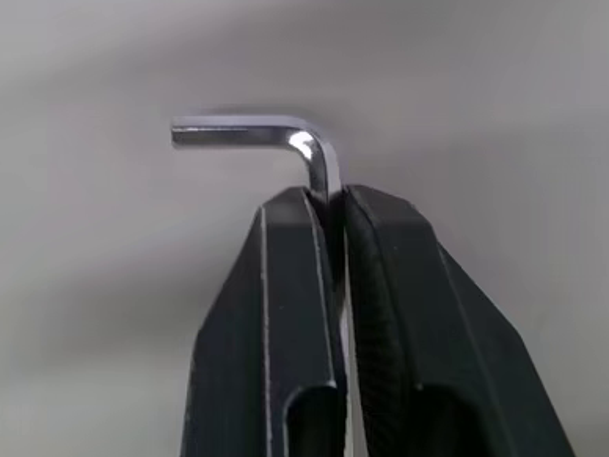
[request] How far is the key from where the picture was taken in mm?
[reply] 109
